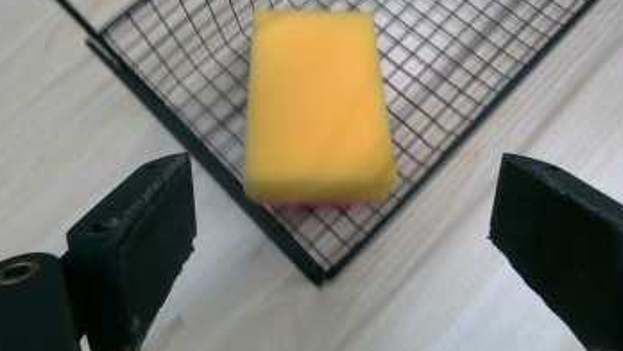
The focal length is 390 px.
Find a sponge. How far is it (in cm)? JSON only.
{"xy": [319, 104], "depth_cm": 18.9}
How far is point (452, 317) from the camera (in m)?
0.20
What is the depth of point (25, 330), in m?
0.05
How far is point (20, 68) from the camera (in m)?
0.26
